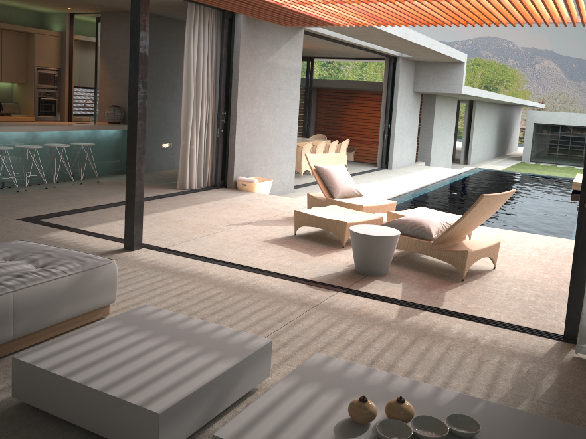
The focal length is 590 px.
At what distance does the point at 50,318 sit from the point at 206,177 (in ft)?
20.9

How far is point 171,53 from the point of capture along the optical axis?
439 inches

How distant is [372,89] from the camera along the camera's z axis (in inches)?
733

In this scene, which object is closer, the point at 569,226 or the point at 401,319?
the point at 401,319

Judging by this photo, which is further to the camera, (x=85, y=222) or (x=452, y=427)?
(x=85, y=222)

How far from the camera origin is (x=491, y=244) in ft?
18.8

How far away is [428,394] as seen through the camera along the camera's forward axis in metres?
2.73

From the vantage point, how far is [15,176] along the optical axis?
8872 mm

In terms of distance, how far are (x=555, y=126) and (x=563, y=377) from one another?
30155mm

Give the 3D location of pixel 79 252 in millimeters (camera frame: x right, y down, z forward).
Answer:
(-1462, 224, 4072)

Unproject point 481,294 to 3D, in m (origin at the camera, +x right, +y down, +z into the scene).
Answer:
(1.61, 0.64, 5.08)

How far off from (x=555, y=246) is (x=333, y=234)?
2.79 m

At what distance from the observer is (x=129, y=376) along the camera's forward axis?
2.73m

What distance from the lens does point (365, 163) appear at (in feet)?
59.5

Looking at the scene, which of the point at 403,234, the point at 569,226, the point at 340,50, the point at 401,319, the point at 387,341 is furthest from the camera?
the point at 340,50

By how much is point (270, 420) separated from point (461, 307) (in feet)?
8.90

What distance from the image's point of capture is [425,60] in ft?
55.9

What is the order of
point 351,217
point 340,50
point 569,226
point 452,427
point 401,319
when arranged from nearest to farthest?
point 452,427, point 401,319, point 351,217, point 569,226, point 340,50

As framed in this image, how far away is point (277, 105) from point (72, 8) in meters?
4.19

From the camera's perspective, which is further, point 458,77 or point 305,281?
point 458,77

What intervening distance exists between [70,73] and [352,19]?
6069mm

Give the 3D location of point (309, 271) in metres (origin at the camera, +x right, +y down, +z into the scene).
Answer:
(0.15, 0.47, 5.46)

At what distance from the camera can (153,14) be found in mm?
10577
